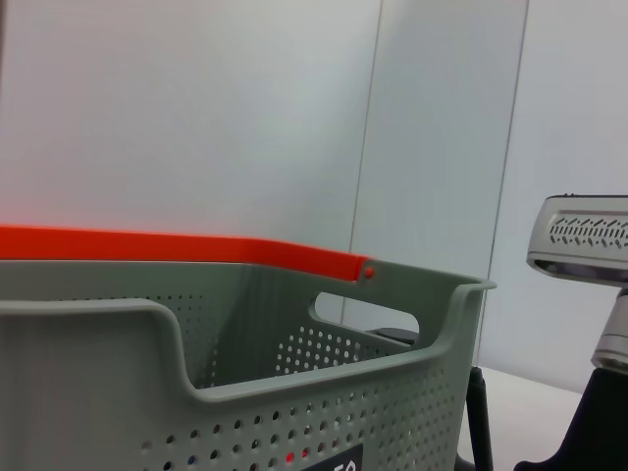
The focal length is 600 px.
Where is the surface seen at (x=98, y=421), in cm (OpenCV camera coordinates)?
(-7.0, 6.1, 20.1)

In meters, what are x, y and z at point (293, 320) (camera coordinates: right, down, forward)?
(-0.013, 0.073, 0.539)

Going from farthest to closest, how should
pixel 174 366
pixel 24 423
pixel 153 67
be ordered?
pixel 153 67
pixel 174 366
pixel 24 423

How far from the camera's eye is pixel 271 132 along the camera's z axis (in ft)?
1.93

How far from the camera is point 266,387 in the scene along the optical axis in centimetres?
24.1

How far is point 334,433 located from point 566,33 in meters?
0.83

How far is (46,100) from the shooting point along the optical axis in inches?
16.86

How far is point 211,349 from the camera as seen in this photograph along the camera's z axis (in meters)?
0.54

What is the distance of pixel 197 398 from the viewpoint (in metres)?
0.22

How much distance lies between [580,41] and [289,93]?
0.53 metres

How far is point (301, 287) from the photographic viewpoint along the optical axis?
1.761 ft

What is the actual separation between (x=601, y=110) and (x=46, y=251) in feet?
2.56

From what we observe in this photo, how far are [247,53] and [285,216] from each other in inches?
6.46

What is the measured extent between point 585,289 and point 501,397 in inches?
8.37

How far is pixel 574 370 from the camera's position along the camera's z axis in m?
0.89

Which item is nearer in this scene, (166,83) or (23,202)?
(23,202)

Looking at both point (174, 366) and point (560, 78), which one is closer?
point (174, 366)

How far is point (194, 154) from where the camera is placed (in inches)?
20.71

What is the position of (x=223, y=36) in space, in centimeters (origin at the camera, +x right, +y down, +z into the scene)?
(-7.5, -18.0, 53.3)

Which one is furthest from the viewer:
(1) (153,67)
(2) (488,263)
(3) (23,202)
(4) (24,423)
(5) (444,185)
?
(2) (488,263)

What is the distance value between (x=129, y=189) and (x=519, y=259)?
26.39 inches

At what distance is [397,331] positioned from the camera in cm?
56.1

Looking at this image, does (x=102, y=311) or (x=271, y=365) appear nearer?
(x=102, y=311)
